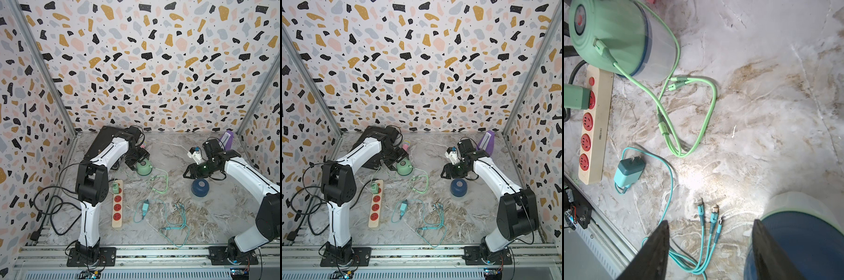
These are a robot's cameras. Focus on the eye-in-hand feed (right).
In the photo, the navy blue meat grinder located at (812, 242) is found to the right of the gripper.
The up/down move of the end effector in its own frame that lines it up with the navy blue meat grinder located at (812, 242) is 1.7 cm down.
